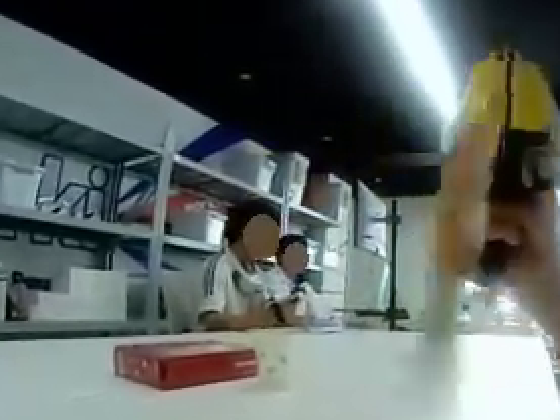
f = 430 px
Let me know the depth of the point at x=534, y=31. [cm] Answer: about 240.0 centimeters
Camera distance of the red box @ x=187, y=360 in cm? Answer: about 64.0 centimeters
how far is the point at x=310, y=396 from the red box @ x=187, y=360 in real life
[cm] Answer: about 20.4 centimeters
Depth of the point at x=552, y=192 from the viewer in cm? Answer: about 24.2 centimeters
In this picture, how far from the camera is the point at x=91, y=142 in cm? Answer: about 279.0 centimeters
From the camera's point of view, is the point at x=152, y=386 more than 30 centimeters away? Answer yes or no. Answer: yes
